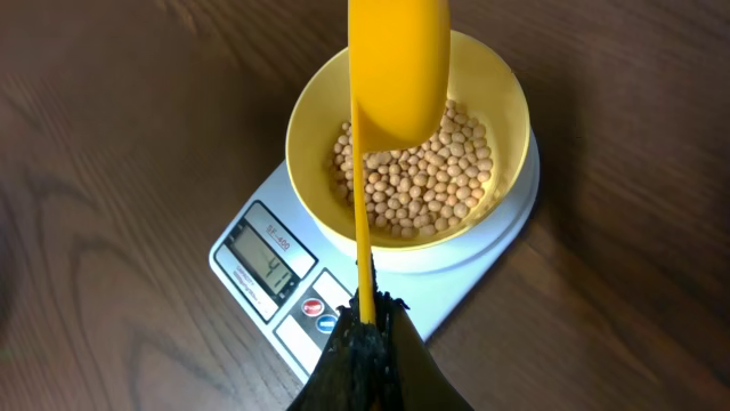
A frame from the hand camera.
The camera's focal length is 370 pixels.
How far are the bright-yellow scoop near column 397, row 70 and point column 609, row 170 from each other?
18 cm
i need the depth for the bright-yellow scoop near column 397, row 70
11 cm
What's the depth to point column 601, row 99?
24 cm
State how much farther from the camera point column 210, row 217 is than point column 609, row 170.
7 cm
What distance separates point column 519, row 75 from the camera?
26 cm
